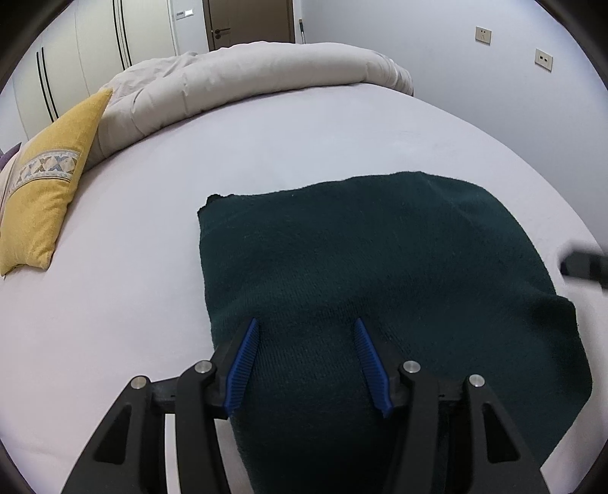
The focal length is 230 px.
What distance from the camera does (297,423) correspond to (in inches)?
3.15

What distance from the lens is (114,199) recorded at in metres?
0.252

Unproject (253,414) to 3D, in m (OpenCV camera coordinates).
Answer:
(-0.021, 0.066, 0.084)

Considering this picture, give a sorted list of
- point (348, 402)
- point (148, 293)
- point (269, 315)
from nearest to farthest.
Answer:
1. point (348, 402)
2. point (269, 315)
3. point (148, 293)

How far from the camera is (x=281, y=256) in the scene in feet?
0.444

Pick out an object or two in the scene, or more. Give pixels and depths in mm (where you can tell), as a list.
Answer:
- rolled beige duvet [247, 76]: 376 mm
- dark green knitted garment [380, 274]: 121 mm
- yellow cushion [45, 189]
- white bed sheet [133, 304]: 151 mm

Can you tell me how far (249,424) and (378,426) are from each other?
5.5 centimetres

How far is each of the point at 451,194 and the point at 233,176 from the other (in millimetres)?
218

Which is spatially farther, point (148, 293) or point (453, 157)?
point (453, 157)

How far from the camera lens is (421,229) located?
5.35 inches

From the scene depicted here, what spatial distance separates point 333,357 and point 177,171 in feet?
0.978

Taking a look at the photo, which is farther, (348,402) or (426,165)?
(426,165)

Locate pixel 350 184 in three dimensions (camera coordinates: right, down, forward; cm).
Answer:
(3.8, -6.1, 17.1)

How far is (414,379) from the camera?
0.217 feet

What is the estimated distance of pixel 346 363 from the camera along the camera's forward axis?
9.6 cm

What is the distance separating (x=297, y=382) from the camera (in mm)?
91

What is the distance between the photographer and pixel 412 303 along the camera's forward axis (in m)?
0.111

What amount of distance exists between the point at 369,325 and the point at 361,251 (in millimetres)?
48
